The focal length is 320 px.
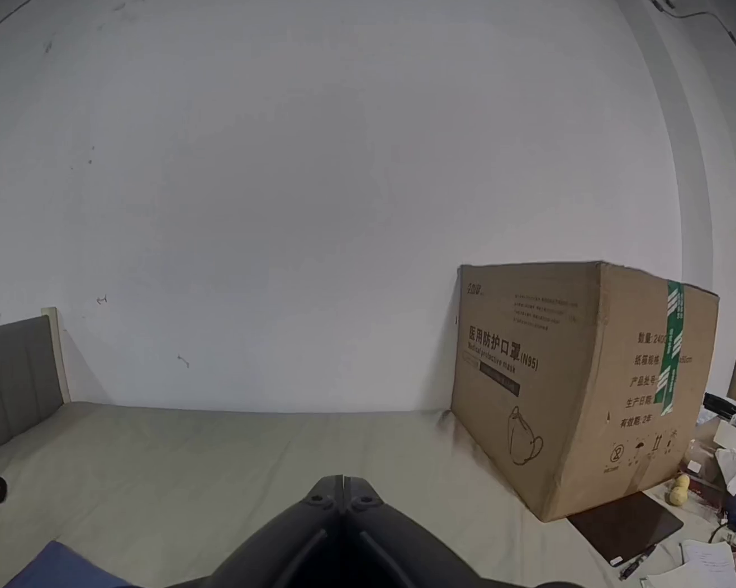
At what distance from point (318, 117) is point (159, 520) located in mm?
1168

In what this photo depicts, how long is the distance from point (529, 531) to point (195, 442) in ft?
2.718

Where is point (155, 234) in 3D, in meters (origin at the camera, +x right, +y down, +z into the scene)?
(-0.703, -0.227, 0.906)

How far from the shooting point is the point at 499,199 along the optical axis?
3.423 feet

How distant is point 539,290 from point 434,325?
466 millimetres

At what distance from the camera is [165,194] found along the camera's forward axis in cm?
90.4

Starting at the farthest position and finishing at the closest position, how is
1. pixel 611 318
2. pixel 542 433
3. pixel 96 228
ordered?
1. pixel 96 228
2. pixel 542 433
3. pixel 611 318

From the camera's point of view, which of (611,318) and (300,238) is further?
(300,238)

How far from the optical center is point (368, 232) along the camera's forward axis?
99.7 cm

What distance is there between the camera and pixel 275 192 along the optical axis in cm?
95.4

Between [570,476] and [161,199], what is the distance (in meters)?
1.341

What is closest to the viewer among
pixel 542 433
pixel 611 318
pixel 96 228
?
pixel 611 318

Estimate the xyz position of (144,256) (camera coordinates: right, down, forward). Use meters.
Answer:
(-0.748, -0.156, 0.903)

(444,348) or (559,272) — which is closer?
(559,272)

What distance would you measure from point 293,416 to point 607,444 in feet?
2.811

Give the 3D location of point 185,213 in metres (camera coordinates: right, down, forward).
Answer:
(-0.587, -0.285, 0.917)

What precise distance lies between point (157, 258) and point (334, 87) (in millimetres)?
828

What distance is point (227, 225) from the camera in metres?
0.939

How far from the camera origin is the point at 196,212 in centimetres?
92.3

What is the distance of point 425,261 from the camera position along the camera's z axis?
3.366 feet

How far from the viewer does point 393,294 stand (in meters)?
1.017

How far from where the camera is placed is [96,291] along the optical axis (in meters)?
0.878

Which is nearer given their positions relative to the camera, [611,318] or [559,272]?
[611,318]
